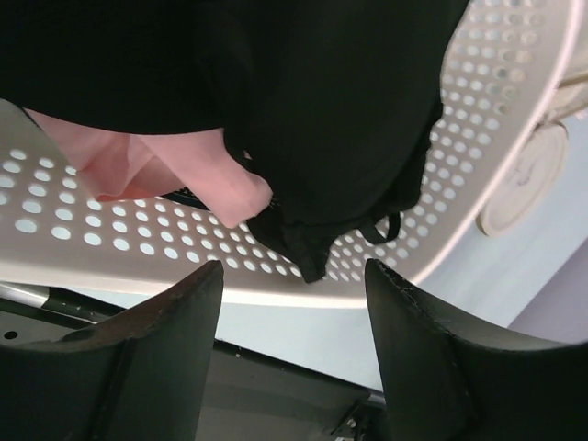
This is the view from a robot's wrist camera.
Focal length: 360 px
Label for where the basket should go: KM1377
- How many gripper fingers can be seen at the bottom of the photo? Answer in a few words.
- Two gripper fingers
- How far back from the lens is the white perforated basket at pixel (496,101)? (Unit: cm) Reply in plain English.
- Depth: 25.8cm.
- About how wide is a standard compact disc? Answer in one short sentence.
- A standard compact disc is about 12 centimetres wide.
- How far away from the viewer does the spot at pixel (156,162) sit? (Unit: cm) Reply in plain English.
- Depth: 17.8cm.
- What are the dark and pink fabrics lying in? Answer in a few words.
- A white plastic basket with holes
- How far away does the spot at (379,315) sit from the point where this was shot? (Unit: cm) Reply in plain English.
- Roughly 12.3cm.
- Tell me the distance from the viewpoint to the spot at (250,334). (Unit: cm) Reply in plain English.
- Roughly 33.2cm from the viewpoint.
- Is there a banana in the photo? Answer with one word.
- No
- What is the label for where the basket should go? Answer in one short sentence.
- The basket should go to KM1377.
